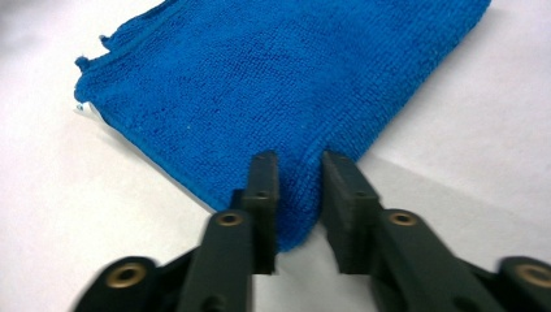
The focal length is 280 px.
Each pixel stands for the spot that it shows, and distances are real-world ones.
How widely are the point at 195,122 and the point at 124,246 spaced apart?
6.7 cm

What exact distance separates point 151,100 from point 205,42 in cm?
4.8

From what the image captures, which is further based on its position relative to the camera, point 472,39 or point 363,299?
point 472,39

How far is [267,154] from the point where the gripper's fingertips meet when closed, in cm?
2.0

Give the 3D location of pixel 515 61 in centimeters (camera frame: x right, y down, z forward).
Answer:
(9.6, -3.8, 11.2)

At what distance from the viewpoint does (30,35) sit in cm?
25.6

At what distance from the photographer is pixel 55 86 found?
0.680 feet

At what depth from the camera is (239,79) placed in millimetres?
145

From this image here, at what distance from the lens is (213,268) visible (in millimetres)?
53

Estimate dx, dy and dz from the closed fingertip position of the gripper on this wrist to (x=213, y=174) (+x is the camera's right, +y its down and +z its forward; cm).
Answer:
(-3.4, 0.1, 0.4)

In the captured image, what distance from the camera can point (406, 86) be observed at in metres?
0.101

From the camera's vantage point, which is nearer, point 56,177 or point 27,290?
point 27,290

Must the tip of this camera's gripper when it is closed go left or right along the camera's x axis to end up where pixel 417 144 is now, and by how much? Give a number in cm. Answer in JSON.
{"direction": "right", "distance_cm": 4.7}

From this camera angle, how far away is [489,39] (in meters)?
0.120

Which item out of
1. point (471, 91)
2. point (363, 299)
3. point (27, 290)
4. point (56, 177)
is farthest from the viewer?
point (56, 177)

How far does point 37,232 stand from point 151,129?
0.084 m

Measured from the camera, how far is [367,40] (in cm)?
12.4

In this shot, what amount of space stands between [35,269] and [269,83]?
0.148 meters

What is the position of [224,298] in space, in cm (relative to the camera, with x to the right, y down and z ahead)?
(-0.8, 2.4, 4.7)

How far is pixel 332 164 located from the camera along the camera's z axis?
3.47 inches

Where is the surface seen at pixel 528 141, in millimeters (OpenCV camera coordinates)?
(89, -5, 99)

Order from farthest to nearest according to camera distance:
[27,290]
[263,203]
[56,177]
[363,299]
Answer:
1. [56,177]
2. [27,290]
3. [363,299]
4. [263,203]

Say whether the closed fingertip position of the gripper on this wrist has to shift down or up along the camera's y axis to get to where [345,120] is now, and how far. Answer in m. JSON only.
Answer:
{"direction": "up", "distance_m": 0.019}

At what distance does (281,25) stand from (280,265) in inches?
4.78

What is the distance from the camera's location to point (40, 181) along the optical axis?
0.167 meters

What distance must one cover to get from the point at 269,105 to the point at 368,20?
63 mm

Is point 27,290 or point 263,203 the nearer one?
point 263,203
